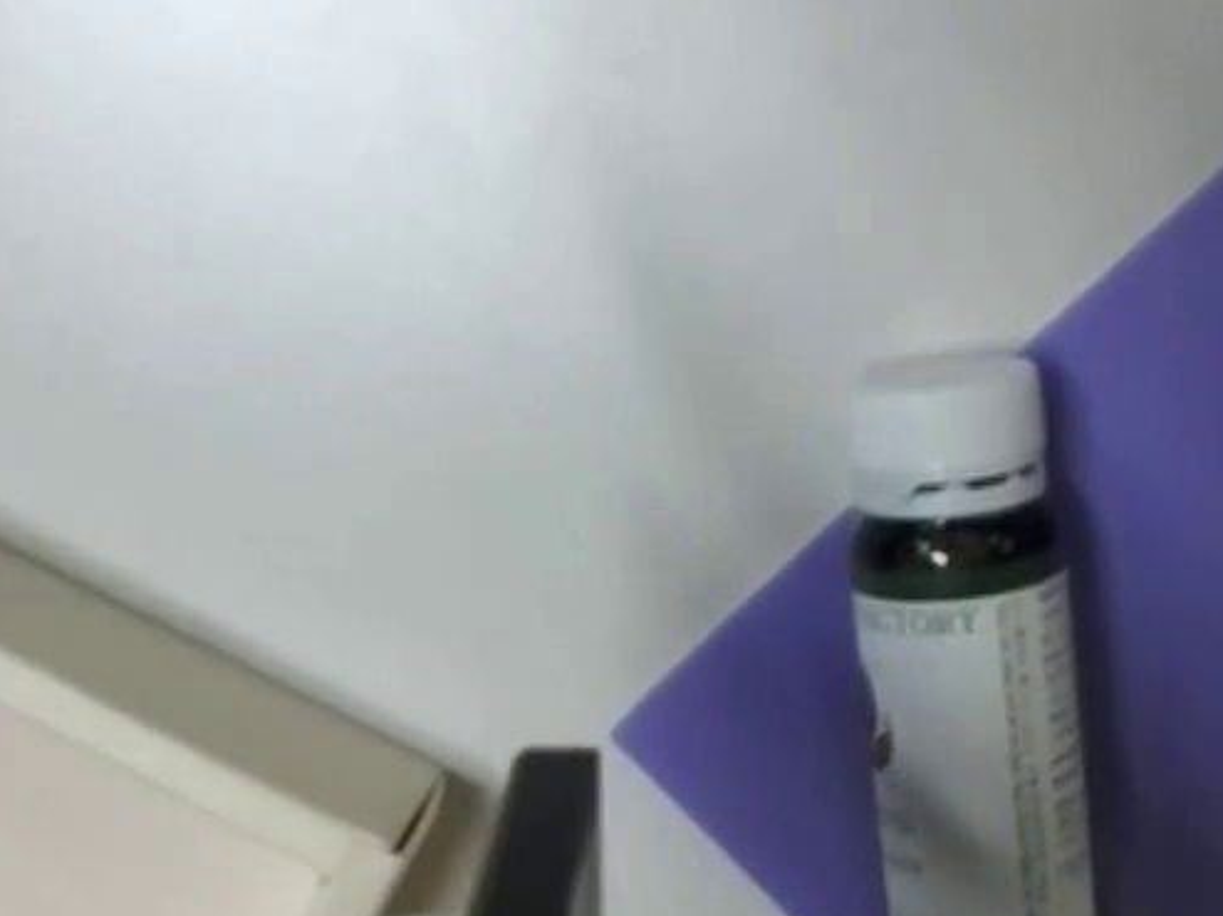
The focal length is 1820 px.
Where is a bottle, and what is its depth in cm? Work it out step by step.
Position in the image: (951, 555)
Opposite edges: (875, 716), (1075, 699)
Size in the image = √((1075 − 875)² + (716 − 699)²) = 201 px
Actual size ≈ 2.2 cm
Depth = focal length × actual size / size in the image = 1820 × 2.2 / 201 = 19.9 cm
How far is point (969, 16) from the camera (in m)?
0.20
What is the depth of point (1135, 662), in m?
0.22
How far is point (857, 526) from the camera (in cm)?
20.2
